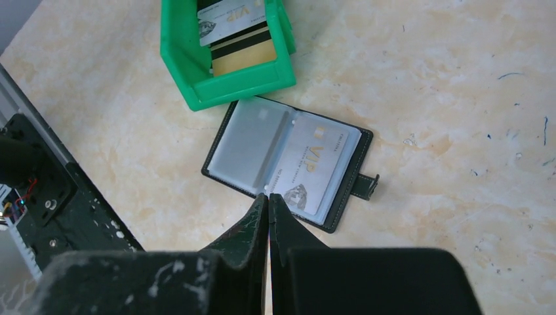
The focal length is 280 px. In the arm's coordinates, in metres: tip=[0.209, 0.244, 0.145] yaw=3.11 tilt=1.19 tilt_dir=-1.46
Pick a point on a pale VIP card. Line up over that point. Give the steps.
Pale VIP card: at (307, 162)
Going straight down, the gripper lands at: (314, 218)
Gap right in the image ≈ -0.005 m
Gap up in the image ≈ 0.053 m
Image right, in the arm's axes = (cos(yaw), sin(yaw)) = (cos(3.11), sin(3.11)) = (-1.000, 0.032)
Image up, in the arm's axes = (-sin(yaw), cos(yaw)) = (-0.032, -1.000)
Move = gap right · image right + gap up · image up = -0.005 · (-1.000, 0.032) + 0.053 · (-0.032, -1.000) = (0.003, -0.053) m
Goal = tip + move = (0.209, 0.244) + (0.003, -0.053) = (0.212, 0.191) m
Distance to move = √(0.003² + (-0.053)²) = 0.053 m
Lined up before moving (within 0.02 m)? 0.053 ≥ 0.02, so no
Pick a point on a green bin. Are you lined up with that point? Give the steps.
Green bin: at (207, 91)
Going straight down, the gripper lands at: (314, 218)
Gap right in the image ≈ -0.102 m
Gap up in the image ≈ 0.129 m
Image right, in the arm's axes = (cos(yaw), sin(yaw)) = (cos(3.11), sin(3.11)) = (-1.000, 0.032)
Image up, in the arm's axes = (-sin(yaw), cos(yaw)) = (-0.032, -1.000)
Move = gap right · image right + gap up · image up = -0.102 · (-1.000, 0.032) + 0.129 · (-0.032, -1.000) = (0.098, -0.132) m
Goal = tip + move = (0.209, 0.244) + (0.098, -0.132) = (0.307, 0.112) m
Distance to move = √(0.098² + (-0.132)²) = 0.164 m
Lined up (within 0.02 m)? 0.164 ≥ 0.02, so no
